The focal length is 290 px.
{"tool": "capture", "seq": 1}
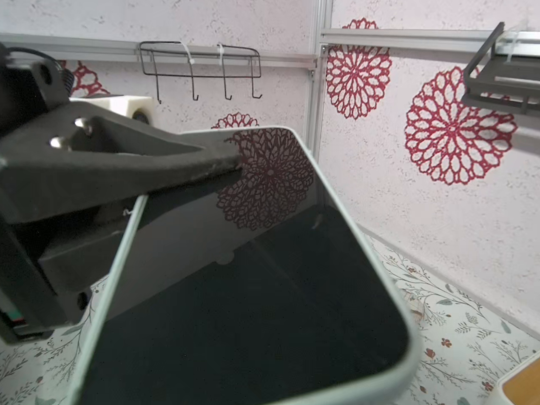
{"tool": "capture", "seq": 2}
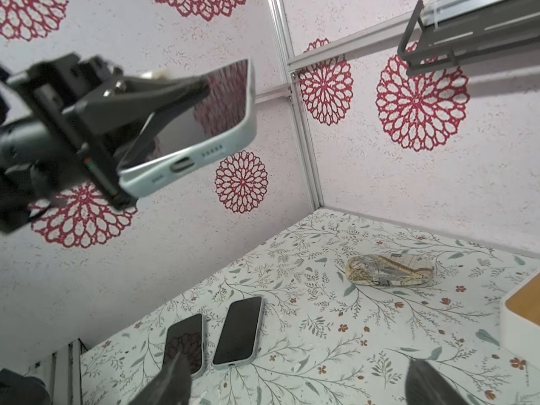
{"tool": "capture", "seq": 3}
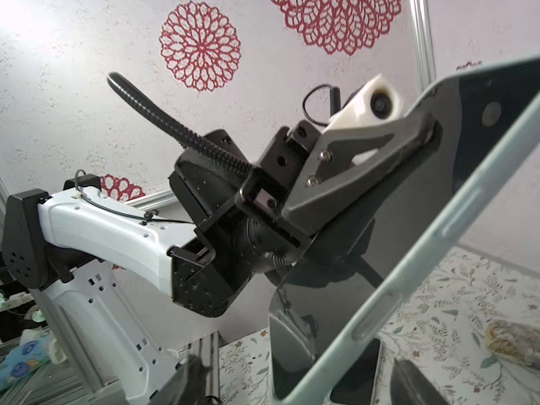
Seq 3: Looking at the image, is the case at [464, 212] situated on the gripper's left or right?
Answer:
Right
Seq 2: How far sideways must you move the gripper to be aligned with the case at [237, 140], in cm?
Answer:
2.8 centimetres to the left
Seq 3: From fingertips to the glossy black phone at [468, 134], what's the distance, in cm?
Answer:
9.9 centimetres
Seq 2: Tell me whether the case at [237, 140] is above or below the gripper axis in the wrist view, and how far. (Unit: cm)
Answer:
5.6 centimetres up
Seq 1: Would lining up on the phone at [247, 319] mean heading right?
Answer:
Nope
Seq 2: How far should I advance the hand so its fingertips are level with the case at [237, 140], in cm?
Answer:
7.3 centimetres
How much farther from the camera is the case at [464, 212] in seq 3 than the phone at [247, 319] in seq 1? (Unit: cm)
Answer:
2.1 centimetres
